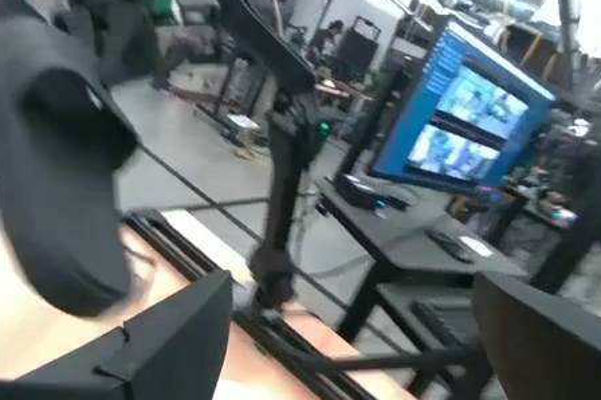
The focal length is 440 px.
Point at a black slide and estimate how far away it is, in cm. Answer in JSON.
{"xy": [54, 208], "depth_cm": 24.2}
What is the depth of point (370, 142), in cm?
124.4
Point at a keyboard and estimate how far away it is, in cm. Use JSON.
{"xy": [444, 314], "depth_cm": 97.2}
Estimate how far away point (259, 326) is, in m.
0.802
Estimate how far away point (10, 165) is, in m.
0.239
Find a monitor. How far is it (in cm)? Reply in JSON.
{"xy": [478, 105], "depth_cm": 119.3}
